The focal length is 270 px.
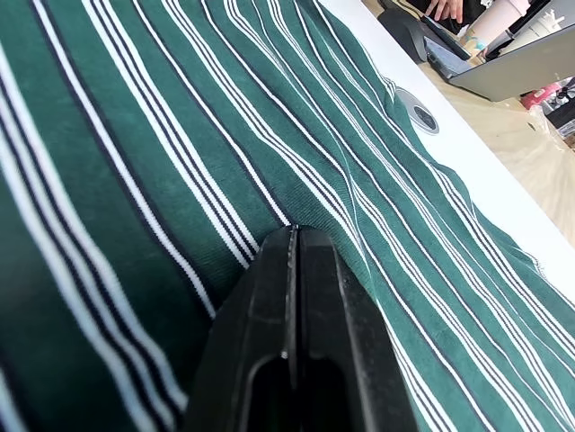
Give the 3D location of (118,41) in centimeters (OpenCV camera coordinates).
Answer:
(-6.7, -7.2, 10.6)

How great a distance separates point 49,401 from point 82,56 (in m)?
0.107

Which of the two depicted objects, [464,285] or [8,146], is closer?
[8,146]

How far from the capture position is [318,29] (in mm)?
227

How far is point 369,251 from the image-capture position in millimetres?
124

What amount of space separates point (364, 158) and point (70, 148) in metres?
0.140

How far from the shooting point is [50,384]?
6.5 centimetres

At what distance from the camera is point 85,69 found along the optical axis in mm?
93

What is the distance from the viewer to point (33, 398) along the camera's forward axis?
0.204ft

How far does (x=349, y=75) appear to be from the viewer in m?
0.220

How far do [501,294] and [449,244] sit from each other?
44 mm

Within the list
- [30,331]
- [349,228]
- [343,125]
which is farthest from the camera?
[343,125]

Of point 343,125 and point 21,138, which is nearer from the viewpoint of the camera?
point 21,138

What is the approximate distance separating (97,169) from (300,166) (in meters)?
0.073

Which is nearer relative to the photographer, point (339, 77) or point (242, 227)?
point (242, 227)

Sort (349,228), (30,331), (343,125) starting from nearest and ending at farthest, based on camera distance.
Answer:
(30,331) → (349,228) → (343,125)

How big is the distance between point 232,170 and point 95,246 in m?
0.050

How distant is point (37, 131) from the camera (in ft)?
0.271

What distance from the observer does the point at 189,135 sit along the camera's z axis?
10.2cm

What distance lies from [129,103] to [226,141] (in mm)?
35

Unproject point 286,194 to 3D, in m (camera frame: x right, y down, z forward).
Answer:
(-0.002, -0.013, 0.106)

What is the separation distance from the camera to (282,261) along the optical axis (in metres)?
0.073

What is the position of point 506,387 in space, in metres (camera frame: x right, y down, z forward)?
(0.094, 0.070, 0.118)
